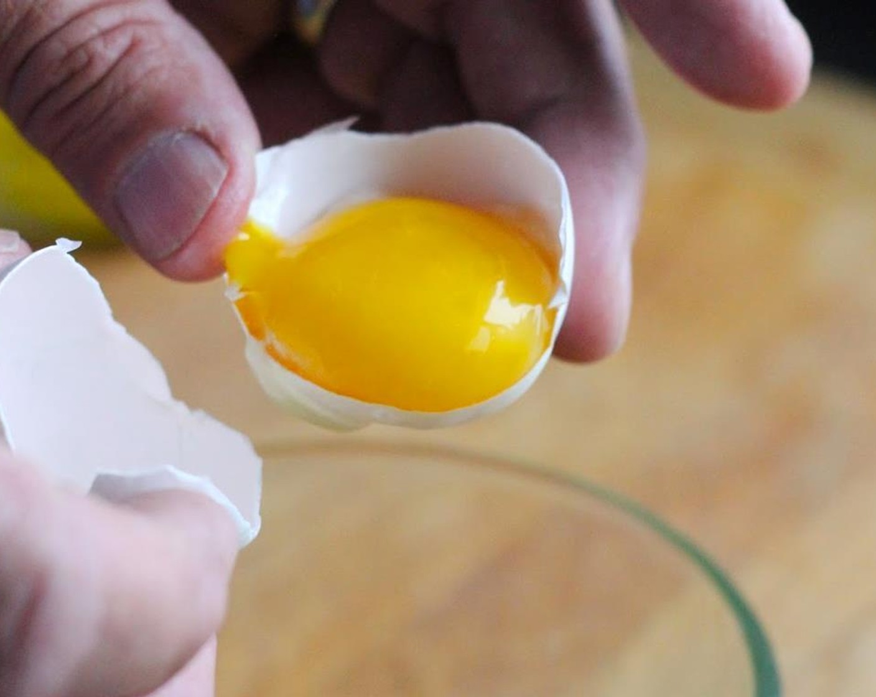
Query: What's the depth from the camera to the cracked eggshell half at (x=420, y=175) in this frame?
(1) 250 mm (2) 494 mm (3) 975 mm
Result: (1) 250 mm
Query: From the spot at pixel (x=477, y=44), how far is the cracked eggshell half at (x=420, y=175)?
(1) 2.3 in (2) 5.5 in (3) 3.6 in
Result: (1) 2.3 in
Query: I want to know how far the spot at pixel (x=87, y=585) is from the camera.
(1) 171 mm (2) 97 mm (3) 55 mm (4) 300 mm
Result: (1) 171 mm
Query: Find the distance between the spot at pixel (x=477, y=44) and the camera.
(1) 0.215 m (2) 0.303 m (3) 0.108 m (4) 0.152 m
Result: (2) 0.303 m
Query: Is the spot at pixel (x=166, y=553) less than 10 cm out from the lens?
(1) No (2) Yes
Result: (1) No
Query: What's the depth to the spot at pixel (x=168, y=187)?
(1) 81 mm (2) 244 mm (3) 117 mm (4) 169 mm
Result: (2) 244 mm
